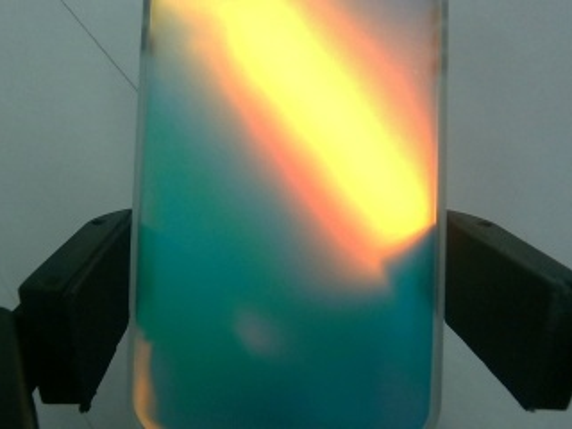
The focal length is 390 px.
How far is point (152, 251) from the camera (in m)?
0.08
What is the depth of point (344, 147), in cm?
8.1
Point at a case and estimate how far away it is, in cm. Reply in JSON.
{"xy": [290, 206], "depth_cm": 8.0}
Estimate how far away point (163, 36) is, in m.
0.08
